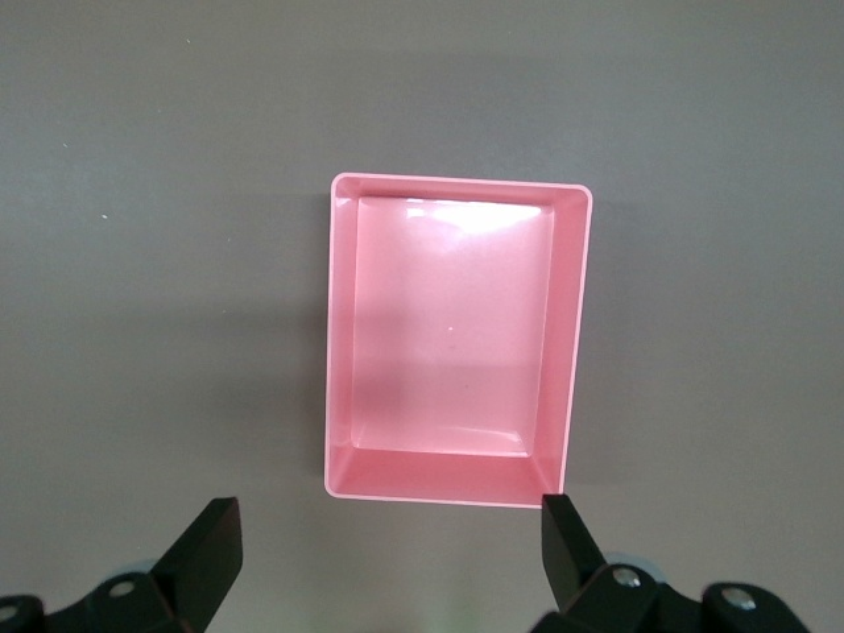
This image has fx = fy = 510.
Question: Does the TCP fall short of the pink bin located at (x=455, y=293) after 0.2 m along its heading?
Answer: yes

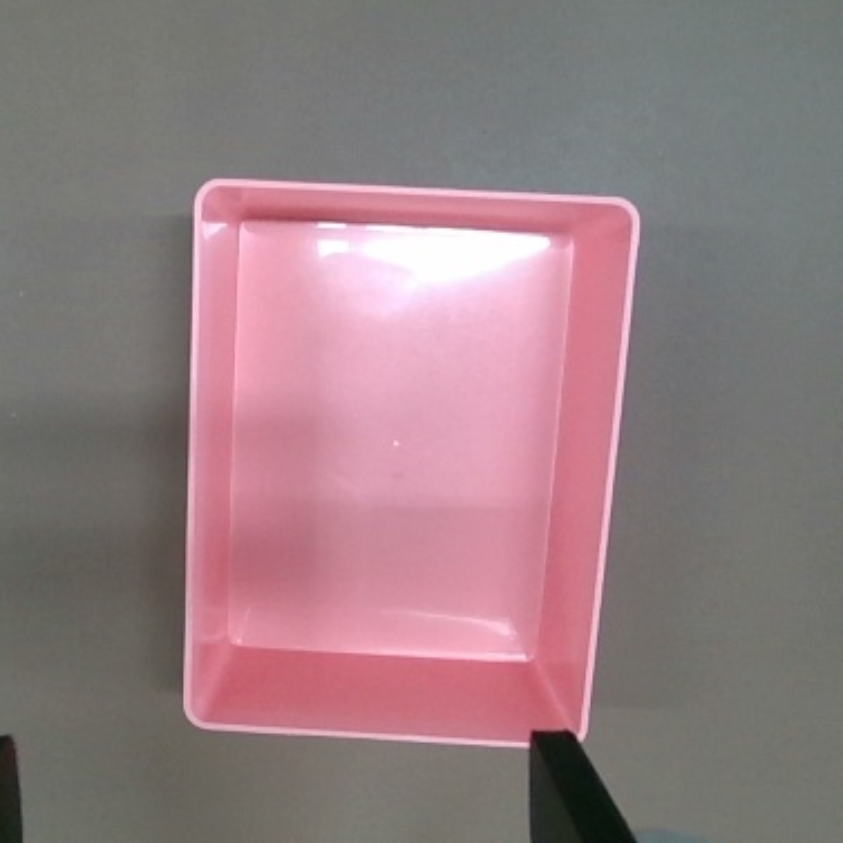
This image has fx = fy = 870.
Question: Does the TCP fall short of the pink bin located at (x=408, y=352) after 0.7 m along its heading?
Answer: no

